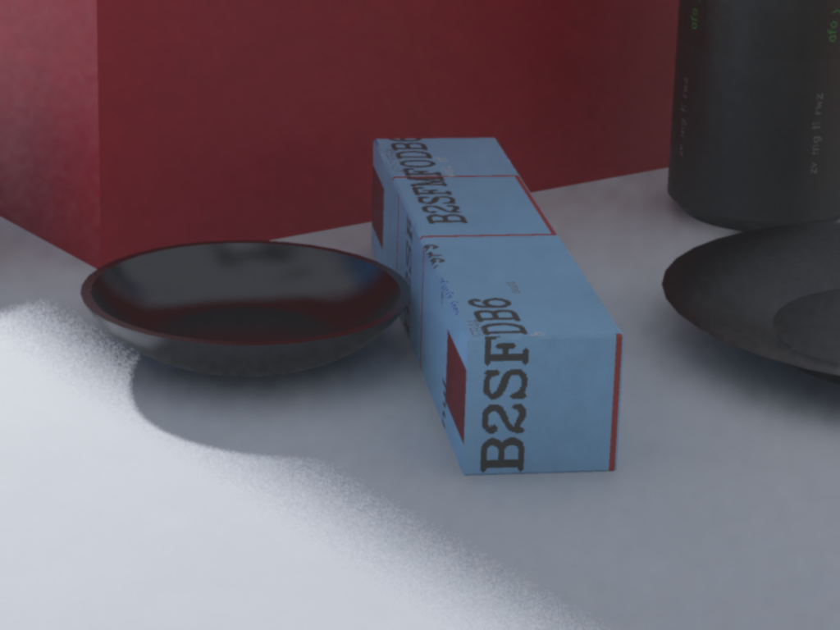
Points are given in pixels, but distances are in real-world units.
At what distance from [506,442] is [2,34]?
0.279 meters

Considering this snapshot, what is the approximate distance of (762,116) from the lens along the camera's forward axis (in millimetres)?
838

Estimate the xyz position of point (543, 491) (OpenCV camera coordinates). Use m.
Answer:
(0.032, 0.046, 0.634)

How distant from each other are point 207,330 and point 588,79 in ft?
0.746

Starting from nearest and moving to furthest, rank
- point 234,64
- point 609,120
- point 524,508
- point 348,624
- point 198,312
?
point 348,624 → point 524,508 → point 198,312 → point 234,64 → point 609,120

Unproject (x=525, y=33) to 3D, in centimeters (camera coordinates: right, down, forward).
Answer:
(3.8, -10.1, 87.5)

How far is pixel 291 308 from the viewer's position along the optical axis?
0.752 m

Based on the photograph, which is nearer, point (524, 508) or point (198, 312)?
point (524, 508)

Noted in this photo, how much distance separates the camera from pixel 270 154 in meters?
0.823

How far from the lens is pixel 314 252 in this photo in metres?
0.762

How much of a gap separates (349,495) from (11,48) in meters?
0.265

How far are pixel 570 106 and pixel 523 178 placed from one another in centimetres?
3.2

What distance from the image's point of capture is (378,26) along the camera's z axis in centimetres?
83.5

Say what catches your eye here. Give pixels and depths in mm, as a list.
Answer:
- bowl [245,304]: 755 mm

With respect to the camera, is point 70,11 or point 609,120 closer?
point 70,11

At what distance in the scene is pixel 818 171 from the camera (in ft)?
2.778

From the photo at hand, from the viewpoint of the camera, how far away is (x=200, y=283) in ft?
2.486

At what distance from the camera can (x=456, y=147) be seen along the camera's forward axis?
806mm
